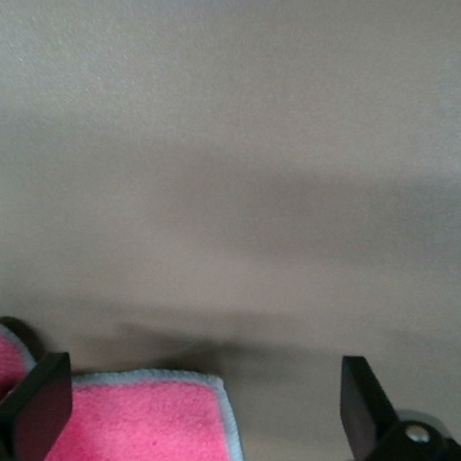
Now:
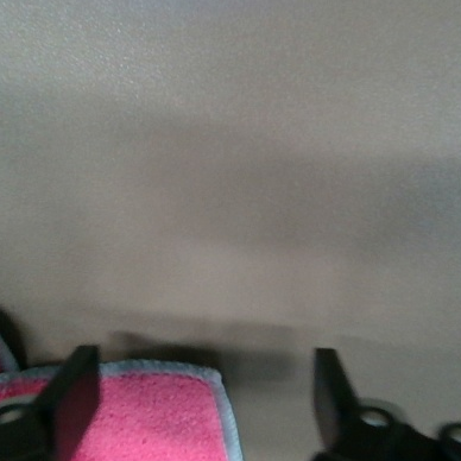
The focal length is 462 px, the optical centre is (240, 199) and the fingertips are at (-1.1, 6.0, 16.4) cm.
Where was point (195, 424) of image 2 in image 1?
[200, 427]
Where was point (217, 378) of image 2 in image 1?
[220, 384]
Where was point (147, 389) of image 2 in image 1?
[157, 395]
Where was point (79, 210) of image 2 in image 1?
[90, 229]
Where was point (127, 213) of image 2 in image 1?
[137, 232]
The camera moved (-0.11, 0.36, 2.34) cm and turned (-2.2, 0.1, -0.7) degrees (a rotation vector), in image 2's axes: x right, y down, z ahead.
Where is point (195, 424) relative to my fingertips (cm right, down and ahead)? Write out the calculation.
In image 1: (200, 427)
Lens distortion: small
Corrected for the turn = (200, 427) rotated by (2.2, -0.1, 0.7) degrees = (197, 405)
Disparity in y = 405 - 424 = -19 px
Pixels from centre = 405 - 199 = 206 px
Depth = (focal length * move down - pixels from centre * move ahead) / disparity = (462 * 0.36 - 206 * 2.34) / (-19) = (166.32 - 482.04) / (-19) = -315.72 / (-19) = 16.6 cm
Right of the camera = (x - centre x) * depth / focal length = (195 - 240) * 16.6 / 462 = -1.6 cm
Down from the camera = (y - centre y) * depth / focal length = (424 - 199) * 16.6 / 462 = 8.1 cm
Offset = (right, down, depth) - fingertips = (-1.6, 8.1, 16.6) - (-1.1, 6.0, 16.4) = (-0.5, 2.1, 0.2) cm
Would closing now pinch that exact spot? no
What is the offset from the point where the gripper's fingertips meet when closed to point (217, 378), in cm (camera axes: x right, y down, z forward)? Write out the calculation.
In image 1: (220, 384)
Lens distortion: small, but there's too little parallax to triangulate reliably
Estimated depth ≈ 16.4 cm
Right of the camera = (x - centre x) * depth / focal length = (217 - 240) * 16.4 / 462 = -0.8 cm
Down from the camera = (y - centre y) * depth / focal length = (378 - 199) * 16.4 / 462 = 6.4 cm
Offset = (right, down, depth) - fingertips = (-0.8, 6.4, 16.4) - (-1.1, 6.0, 16.4) = (0.3, 0.4, 0.0) cm
Would closing now pinch that exact spot? yes
